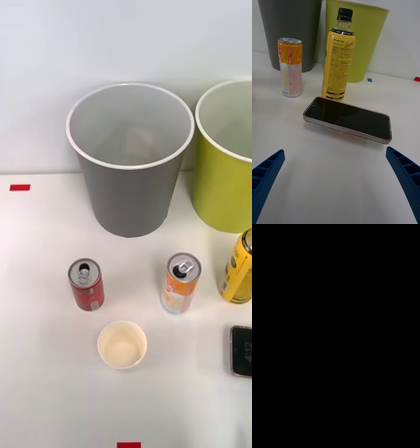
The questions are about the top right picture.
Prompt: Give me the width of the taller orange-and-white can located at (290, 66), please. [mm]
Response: 50

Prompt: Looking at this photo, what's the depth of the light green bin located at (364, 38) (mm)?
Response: 416

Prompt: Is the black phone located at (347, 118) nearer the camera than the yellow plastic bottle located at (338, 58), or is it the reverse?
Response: black phone

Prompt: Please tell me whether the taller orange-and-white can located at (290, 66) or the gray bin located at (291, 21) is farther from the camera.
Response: gray bin

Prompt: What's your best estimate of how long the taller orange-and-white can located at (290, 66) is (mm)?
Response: 139

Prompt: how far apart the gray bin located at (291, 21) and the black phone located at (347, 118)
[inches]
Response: 13.4

